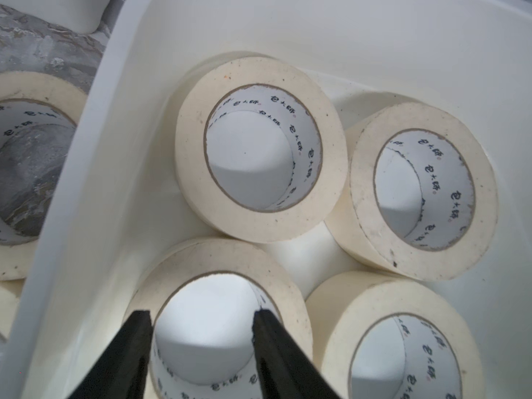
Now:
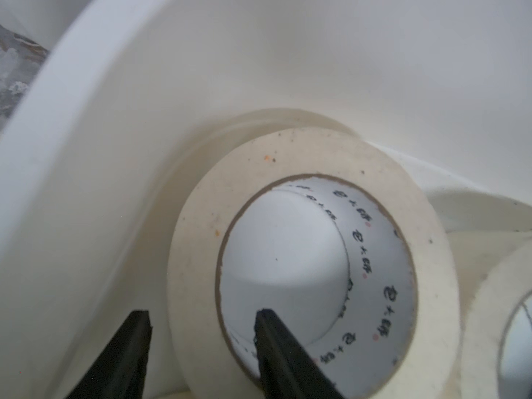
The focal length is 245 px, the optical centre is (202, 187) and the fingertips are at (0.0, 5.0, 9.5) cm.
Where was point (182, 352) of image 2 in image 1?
[190, 192]
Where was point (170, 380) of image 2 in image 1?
[191, 228]
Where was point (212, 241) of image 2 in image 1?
[199, 126]
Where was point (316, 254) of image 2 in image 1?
[271, 148]
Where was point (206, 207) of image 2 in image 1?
[193, 108]
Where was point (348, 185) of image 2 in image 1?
[275, 88]
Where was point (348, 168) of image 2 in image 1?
[274, 78]
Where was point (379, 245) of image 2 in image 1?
[301, 126]
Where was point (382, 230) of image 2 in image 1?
[300, 115]
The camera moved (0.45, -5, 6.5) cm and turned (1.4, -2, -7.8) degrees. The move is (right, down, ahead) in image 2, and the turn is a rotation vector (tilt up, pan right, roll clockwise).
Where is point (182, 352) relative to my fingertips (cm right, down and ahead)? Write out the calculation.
Match in image 1: (190, 192)
Lens distortion: small
Corrected for the turn = (190, 192) rotated by (-1.4, 2, 7.8) degrees = (198, 197)
Disparity in y = 197 - 352 = -155 px
Pixels from centre = 197 - 187 = 10 px
Depth = (focal length * move down - pixels from centre * move ahead) / disparity = (245 * (-5) - 10 * 6.5) / (-155) = (-1225 - 65) / (-155) = -1290 / (-155) = 8.3 cm
Right of the camera: about -0.7 cm
Down from the camera: about 5.2 cm
Offset = (right, down, depth) - fingertips = (-0.7, 5.2, 8.3) - (0.0, 5.0, 9.5) = (-0.7, 0.2, -1.2) cm
Would closing now pinch that exact spot? yes
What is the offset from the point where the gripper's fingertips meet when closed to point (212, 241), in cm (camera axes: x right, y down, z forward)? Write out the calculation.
Match in image 1: (199, 126)
Lens distortion: small, but non-square pixels can throw off triangulation
Depth: about 9.0 cm
Right of the camera: about 0.4 cm
Down from the camera: about 1.8 cm
Offset = (right, down, depth) - fingertips = (0.4, 1.8, 9.0) - (0.0, 5.0, 9.5) = (0.4, -3.2, -0.5) cm
Would closing now pinch that exact spot? no
